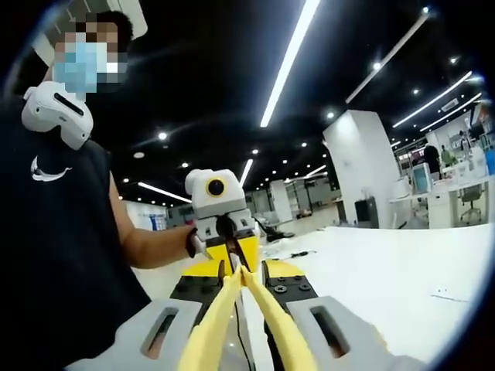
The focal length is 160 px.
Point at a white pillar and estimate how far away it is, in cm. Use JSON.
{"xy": [279, 192], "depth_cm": 541.9}
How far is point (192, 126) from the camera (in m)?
2.76
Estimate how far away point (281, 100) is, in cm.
244.4
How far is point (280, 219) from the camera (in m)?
5.27
